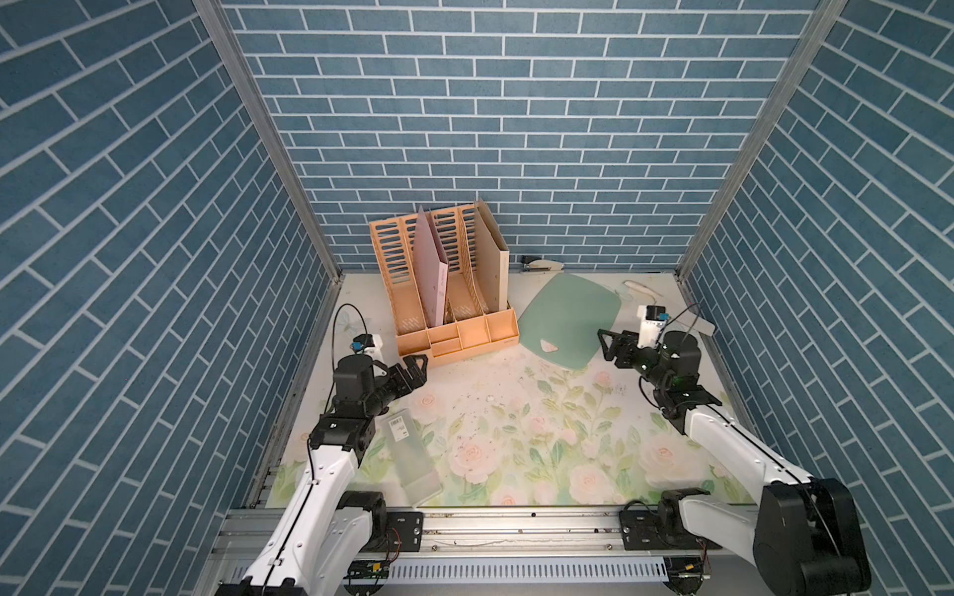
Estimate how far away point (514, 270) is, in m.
1.266
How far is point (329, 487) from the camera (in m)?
0.498
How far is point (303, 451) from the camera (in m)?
0.857
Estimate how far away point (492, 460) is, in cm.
84.9
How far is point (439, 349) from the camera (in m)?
0.976
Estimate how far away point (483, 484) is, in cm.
81.4
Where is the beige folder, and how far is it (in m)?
(492, 272), 0.974 m
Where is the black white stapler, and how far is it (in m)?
(546, 266), 1.237 m
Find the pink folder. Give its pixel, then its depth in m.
(432, 287), 0.922 m
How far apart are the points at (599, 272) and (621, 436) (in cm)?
58.6
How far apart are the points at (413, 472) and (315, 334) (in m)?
0.566
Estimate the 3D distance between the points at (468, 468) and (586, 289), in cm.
66.5
